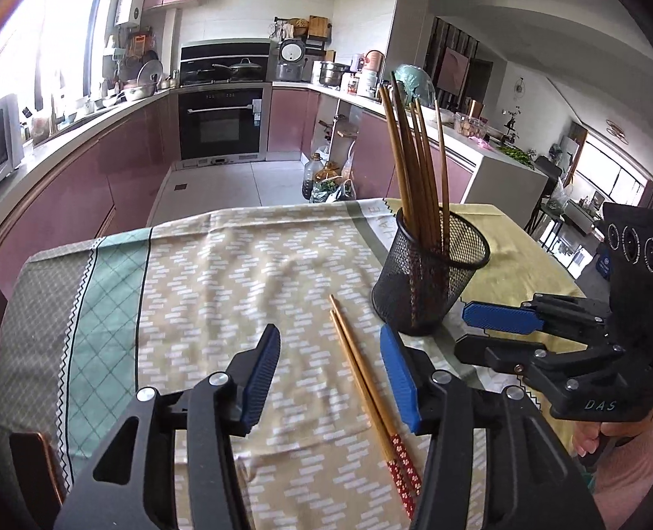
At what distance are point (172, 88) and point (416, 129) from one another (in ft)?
8.17

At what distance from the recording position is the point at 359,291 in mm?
266

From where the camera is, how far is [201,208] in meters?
1.60

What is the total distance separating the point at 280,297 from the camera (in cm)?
24.5

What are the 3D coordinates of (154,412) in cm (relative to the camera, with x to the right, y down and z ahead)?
(-5.2, 4.4, 5.5)

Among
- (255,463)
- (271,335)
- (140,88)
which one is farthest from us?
(140,88)

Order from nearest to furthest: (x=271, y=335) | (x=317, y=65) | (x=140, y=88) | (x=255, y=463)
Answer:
(x=271, y=335), (x=255, y=463), (x=140, y=88), (x=317, y=65)

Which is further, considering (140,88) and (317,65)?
(317,65)

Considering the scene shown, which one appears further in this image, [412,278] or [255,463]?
[412,278]

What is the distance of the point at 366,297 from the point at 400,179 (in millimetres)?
123

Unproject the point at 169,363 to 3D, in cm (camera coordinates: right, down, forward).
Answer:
(-12.9, 8.1, 17.2)

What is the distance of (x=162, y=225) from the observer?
281mm

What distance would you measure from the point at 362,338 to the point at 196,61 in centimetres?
274.5

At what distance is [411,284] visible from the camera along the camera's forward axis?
205 mm

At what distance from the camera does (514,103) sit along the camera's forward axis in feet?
9.95

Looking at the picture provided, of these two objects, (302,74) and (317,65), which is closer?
(317,65)

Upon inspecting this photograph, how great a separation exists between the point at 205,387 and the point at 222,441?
0.02 m

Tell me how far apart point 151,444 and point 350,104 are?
5.807 feet

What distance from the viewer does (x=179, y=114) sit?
65.47 inches

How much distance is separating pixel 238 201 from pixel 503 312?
1819 millimetres

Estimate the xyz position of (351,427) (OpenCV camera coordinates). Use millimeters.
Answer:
(18, 120, 163)

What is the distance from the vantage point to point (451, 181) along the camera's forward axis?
0.78 meters

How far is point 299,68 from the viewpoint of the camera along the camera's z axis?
76.76 inches
